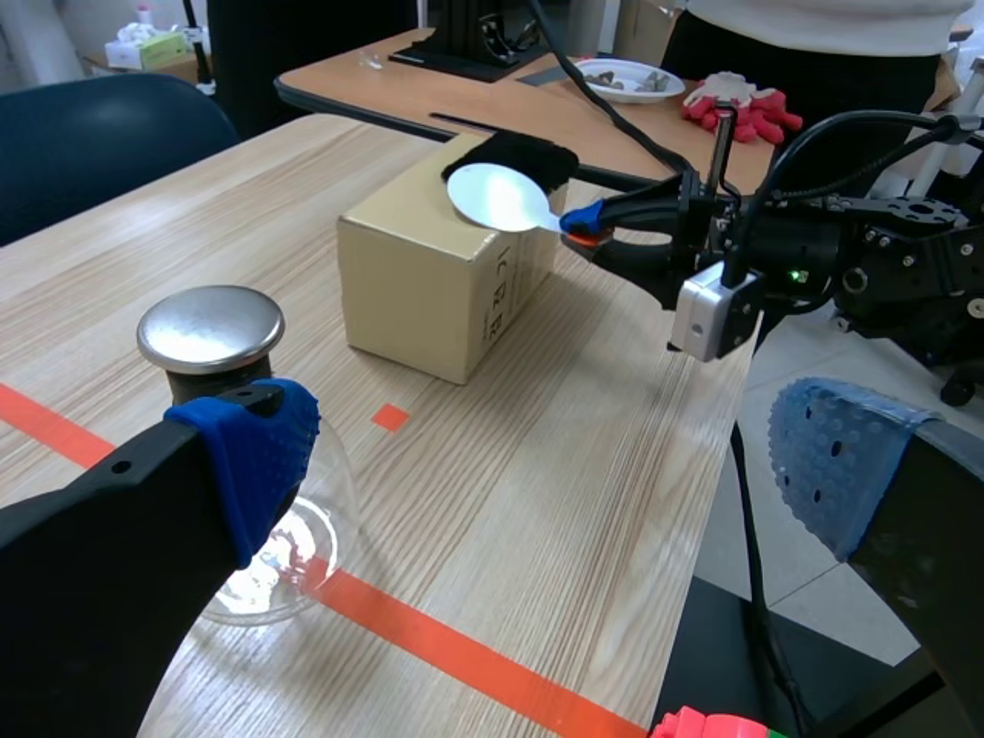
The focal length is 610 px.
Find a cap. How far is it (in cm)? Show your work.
Pixel: (217, 329)
Edges: (137, 330), (283, 330)
Apparent span = 283 - 137 = 146 px
Actual span ≈ 4.9 cm
Depth = focal length · actual span / apparent span = 610 · 4.9 / 146 = 20.5 cm
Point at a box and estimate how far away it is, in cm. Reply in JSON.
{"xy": [435, 285], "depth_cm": 37.7}
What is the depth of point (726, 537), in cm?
122.2
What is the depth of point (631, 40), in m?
2.30
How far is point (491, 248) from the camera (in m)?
0.37
